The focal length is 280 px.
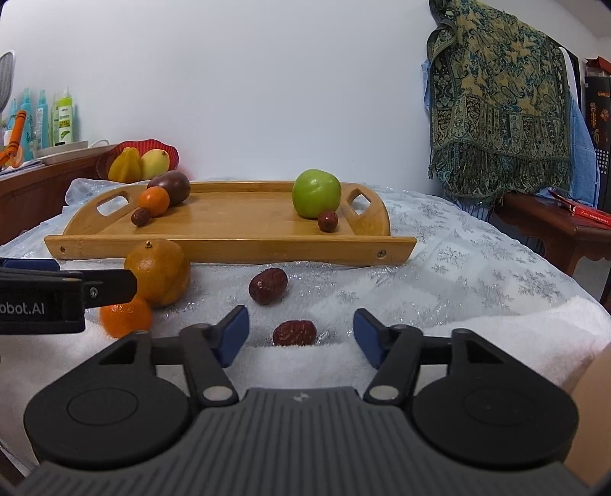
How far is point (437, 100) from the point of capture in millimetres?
675

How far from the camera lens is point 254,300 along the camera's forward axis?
20.3 cm

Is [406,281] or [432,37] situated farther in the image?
[432,37]

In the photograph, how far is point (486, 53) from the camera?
0.56m

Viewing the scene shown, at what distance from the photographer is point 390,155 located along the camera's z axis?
0.77 meters

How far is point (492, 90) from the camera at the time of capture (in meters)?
0.59

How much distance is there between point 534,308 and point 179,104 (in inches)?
34.95

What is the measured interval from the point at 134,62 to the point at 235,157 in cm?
47.4

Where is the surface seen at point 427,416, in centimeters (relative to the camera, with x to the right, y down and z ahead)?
(2.6, 3.6, 4.7)

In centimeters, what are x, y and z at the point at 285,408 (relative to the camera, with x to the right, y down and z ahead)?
(-0.4, 3.4, 5.3)

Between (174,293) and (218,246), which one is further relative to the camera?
(218,246)

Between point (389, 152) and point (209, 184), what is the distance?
542 mm

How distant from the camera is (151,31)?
0.59m

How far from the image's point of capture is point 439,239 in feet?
1.04

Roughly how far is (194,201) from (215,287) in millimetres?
233

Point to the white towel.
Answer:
[534,339]

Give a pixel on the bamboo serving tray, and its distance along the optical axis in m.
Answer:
(229, 244), 0.229 m

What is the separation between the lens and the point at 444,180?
628 mm

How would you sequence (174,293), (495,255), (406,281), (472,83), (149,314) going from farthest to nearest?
(472,83) → (495,255) → (406,281) → (174,293) → (149,314)
